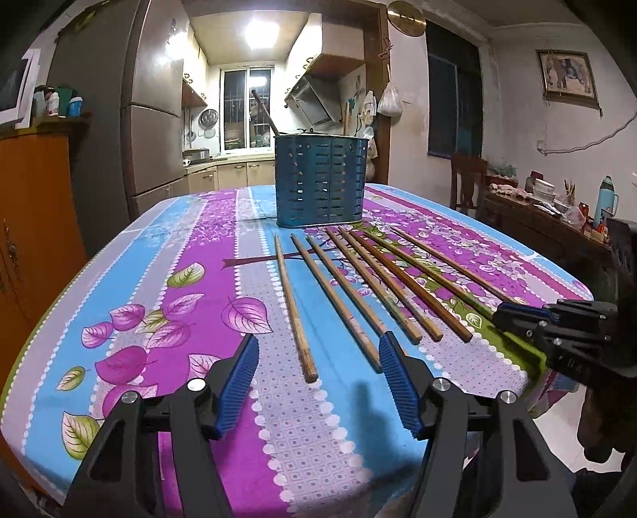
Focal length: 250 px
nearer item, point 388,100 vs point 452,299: point 452,299
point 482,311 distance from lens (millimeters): 188
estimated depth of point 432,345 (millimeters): 158
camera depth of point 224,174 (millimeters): 2826
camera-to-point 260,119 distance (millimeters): 3101
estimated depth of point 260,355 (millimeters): 151
